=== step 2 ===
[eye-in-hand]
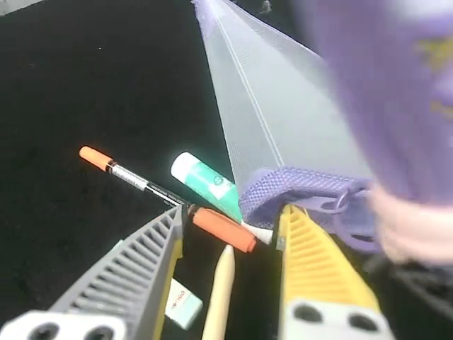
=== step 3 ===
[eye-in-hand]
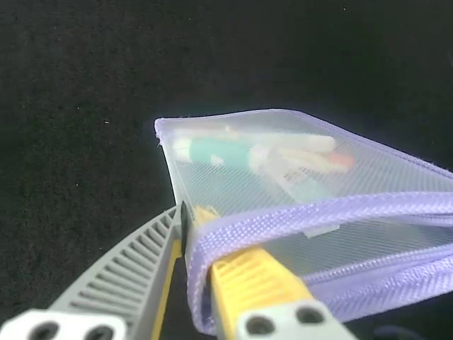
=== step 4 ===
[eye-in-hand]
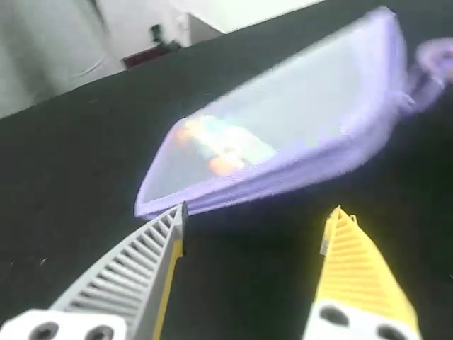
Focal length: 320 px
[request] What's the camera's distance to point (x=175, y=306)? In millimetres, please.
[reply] 245
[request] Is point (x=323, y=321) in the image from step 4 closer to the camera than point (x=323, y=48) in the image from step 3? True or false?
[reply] True.
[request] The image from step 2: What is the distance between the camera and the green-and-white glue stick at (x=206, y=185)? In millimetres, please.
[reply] 225
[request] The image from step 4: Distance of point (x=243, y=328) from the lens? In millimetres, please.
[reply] 230
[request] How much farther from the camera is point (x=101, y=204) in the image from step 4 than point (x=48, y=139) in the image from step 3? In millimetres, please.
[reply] 44
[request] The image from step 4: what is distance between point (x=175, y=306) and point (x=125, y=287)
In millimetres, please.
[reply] 175
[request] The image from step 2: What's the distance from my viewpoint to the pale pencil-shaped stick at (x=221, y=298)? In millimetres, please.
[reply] 187
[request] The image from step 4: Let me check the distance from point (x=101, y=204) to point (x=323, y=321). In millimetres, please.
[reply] 284
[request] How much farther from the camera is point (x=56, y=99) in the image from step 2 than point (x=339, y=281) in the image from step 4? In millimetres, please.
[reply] 204
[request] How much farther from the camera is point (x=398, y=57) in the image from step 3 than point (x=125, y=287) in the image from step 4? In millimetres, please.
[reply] 235
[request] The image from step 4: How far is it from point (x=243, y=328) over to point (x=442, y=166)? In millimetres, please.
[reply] 248
